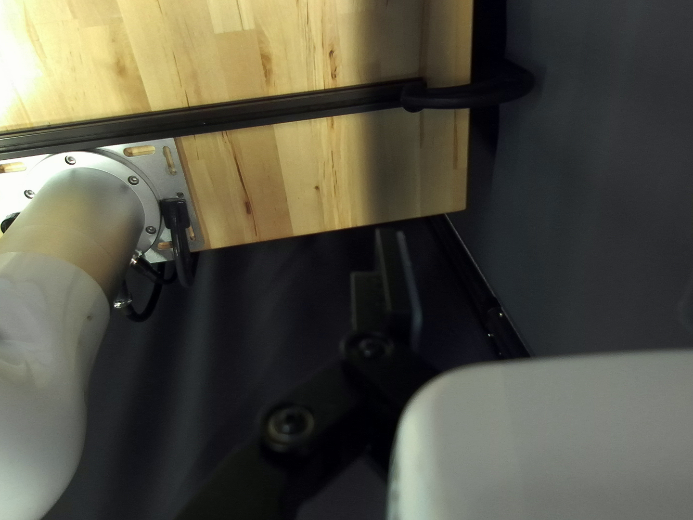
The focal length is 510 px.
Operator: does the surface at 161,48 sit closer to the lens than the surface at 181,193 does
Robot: Yep
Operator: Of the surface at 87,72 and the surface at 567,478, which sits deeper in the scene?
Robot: surface at 87,72
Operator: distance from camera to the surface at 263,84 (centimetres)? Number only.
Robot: 45.9
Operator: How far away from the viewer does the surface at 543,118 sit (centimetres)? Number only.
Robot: 49.9
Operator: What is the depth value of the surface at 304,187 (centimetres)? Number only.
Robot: 51.8
